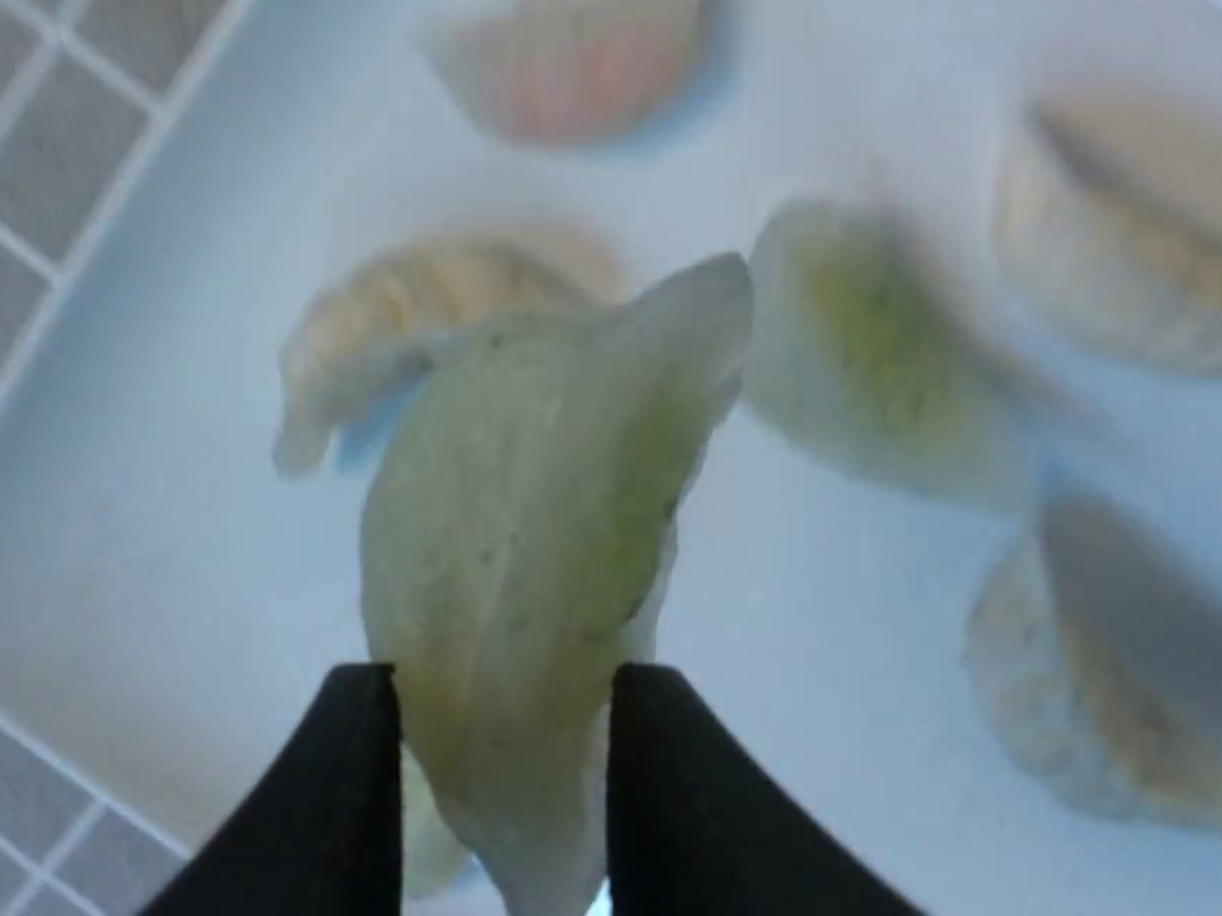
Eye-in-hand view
<question>1.4cm wide hole, the pale green dumpling near (866,385) pass or not
Reply YES or NO.</question>
<answer>NO</answer>
<question>how long the pale green dumpling near (866,385) in real life</question>
<answer>5.2cm</answer>
